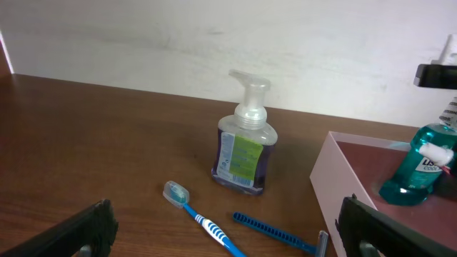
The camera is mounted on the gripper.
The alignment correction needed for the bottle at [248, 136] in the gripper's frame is 2.4 cm to the right and 6.4 cm down.
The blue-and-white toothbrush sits 22.1 cm from the gripper's fingertips.
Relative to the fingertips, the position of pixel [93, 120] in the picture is higher.
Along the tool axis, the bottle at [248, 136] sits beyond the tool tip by 18.6 cm.
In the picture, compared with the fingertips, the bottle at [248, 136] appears higher.
